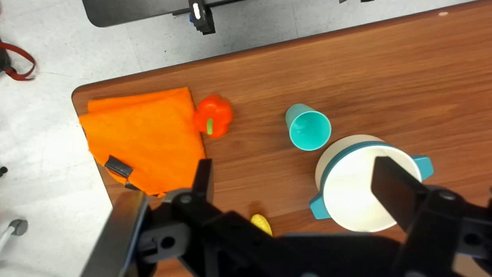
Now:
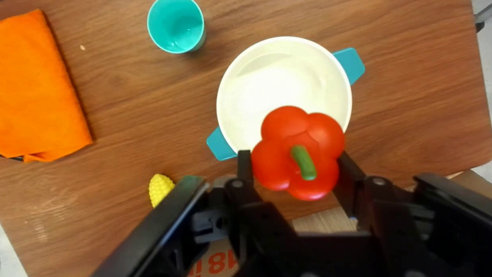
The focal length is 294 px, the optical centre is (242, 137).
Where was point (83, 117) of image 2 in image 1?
hidden
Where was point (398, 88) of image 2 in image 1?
[445, 172]
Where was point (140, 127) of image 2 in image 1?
[247, 178]
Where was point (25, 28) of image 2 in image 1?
[179, 104]
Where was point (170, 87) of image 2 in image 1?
[276, 153]
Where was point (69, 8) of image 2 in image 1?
[210, 88]
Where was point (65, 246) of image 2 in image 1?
hidden
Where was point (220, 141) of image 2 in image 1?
[321, 208]
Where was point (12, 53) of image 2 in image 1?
[164, 119]
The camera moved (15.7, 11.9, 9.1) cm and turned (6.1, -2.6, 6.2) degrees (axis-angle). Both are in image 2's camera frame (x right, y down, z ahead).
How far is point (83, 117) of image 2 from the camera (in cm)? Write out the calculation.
Same point in image 1: hidden, so can't triangulate
Depth ≈ 33.5 cm
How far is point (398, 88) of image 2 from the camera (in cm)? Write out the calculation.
Same point in image 1: (445, 172)
Lens distortion: small
Corrected for the turn = (445, 172) rotated by (-6.1, 2.6, -6.2) degrees = (473, 182)
Parallax in y = 182 - 88 = 94 px
Pixels from centre = 182 - 137 = 45 px
Depth = (focal length · move down - pixels from centre · move ahead) / parallax = (294 · 11.9 - 45 · 9.1) / 94 = (3498.6 - 409.5) / 94 = 3089.1 / 94 = 32.9 cm
